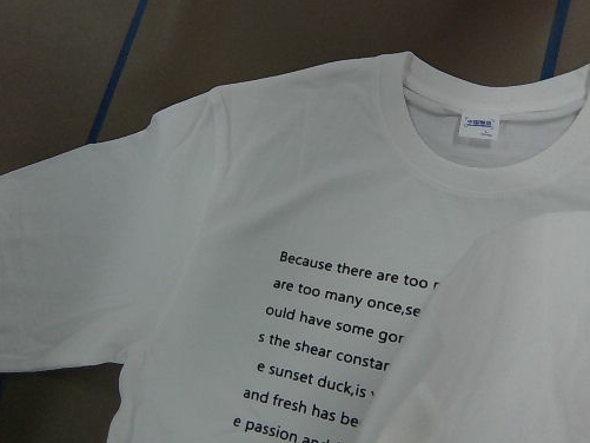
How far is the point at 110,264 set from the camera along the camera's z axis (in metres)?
0.498

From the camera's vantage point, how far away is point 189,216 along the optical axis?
489 mm

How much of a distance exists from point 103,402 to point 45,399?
5.6 centimetres

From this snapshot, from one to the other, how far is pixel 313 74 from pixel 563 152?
220mm

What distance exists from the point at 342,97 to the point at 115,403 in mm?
327

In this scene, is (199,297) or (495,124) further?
(199,297)

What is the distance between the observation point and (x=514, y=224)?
0.389 m

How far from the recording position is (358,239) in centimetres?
44.9

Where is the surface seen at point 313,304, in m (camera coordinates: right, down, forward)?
(0.015, 0.067, 0.446)

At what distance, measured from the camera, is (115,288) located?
0.492 m

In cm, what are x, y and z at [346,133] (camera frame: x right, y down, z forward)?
(4.5, -7.6, 46.9)

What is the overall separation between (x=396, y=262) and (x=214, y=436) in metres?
0.201

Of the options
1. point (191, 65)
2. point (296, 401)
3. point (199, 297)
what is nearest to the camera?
point (296, 401)

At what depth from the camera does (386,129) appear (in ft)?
1.514

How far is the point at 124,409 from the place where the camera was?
1.528ft

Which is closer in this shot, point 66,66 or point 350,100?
point 350,100

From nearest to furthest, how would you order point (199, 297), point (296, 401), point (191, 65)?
1. point (296, 401)
2. point (199, 297)
3. point (191, 65)

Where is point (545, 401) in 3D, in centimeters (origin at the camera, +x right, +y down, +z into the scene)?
(16.9, 12.1, 36.8)

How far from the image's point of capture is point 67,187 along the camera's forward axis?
52.6 cm

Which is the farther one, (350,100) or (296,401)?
(350,100)

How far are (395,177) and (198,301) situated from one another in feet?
0.647

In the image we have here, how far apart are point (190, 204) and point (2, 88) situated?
0.254 m

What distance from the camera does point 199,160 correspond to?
498 mm
